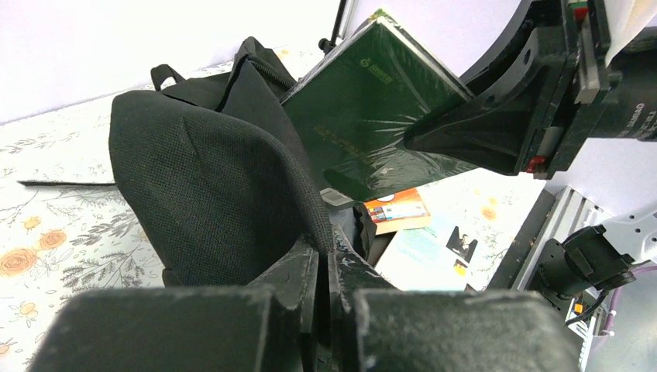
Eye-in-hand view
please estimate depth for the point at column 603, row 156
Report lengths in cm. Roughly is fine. About 71 cm.
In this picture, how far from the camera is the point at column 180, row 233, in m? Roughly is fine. 0.15 m or so.
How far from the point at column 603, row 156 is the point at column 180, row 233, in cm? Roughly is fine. I get 87 cm.
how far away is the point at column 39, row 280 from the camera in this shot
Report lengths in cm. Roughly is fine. The point at column 39, row 280 sits about 39 cm away.
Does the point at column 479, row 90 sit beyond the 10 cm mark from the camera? yes
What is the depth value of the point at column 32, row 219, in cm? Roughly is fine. Depth: 43 cm.
